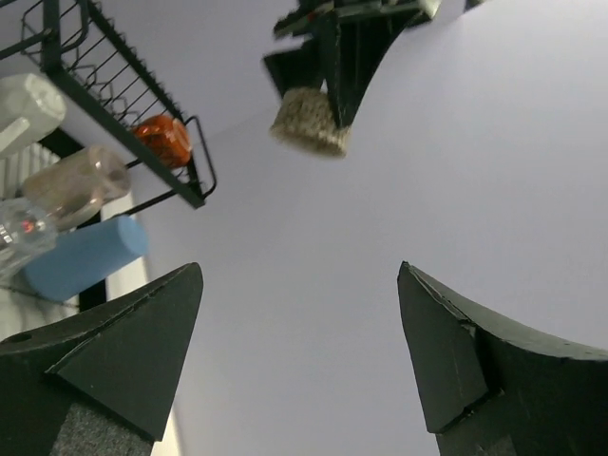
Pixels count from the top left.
Sliding a ruler held flat across the picture from its top edge downward, which of the blue tumbler or the orange mug does the ruler reach first?
the orange mug
To spot the blue tumbler near the beginning of an edge-to-edge sweep of the photo, should the sweep begin at the left or right edge?
left
A scanner reads this picture one horizontal line at a time, beginning with the bottom line. Which of the orange mug or the blue tumbler does it reach first?
the blue tumbler
